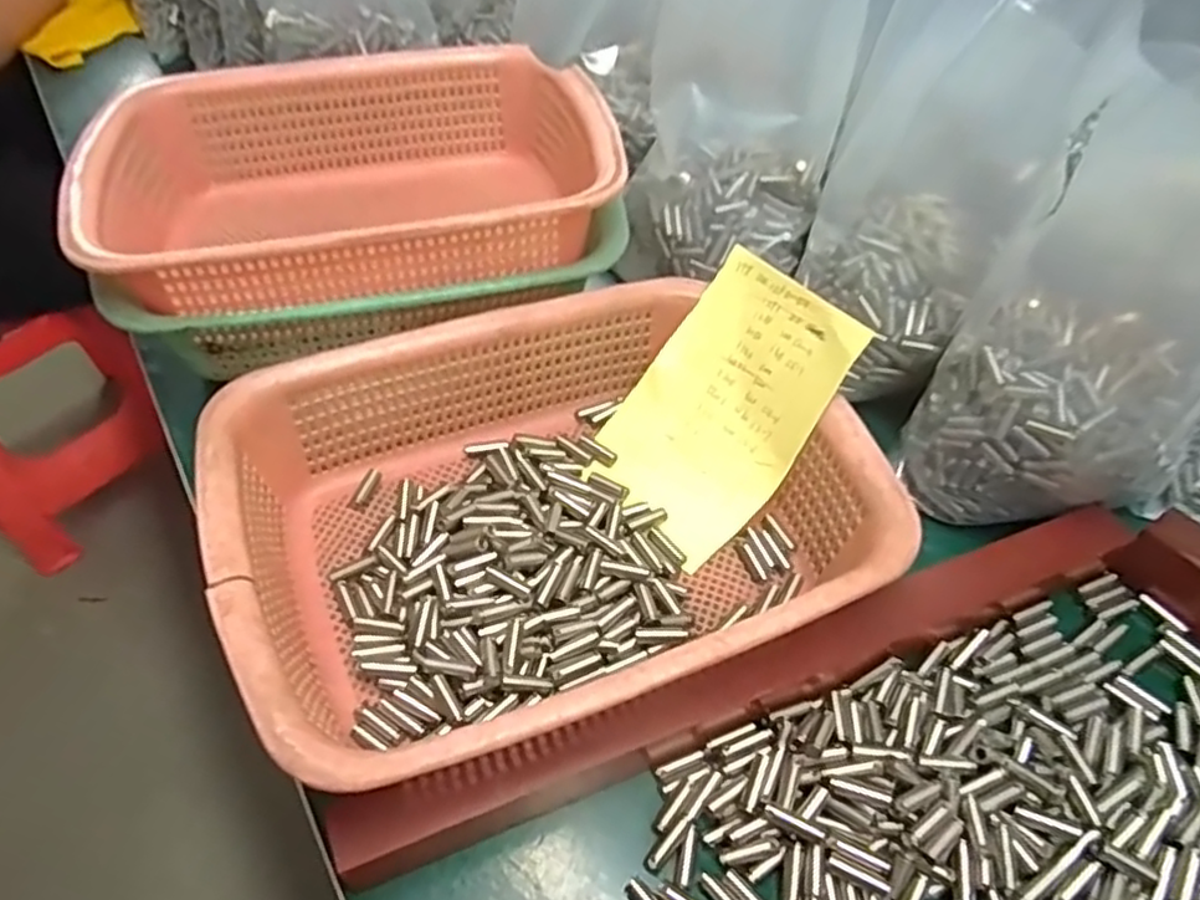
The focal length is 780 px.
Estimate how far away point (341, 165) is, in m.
0.44
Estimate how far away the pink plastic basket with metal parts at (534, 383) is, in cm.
37.9
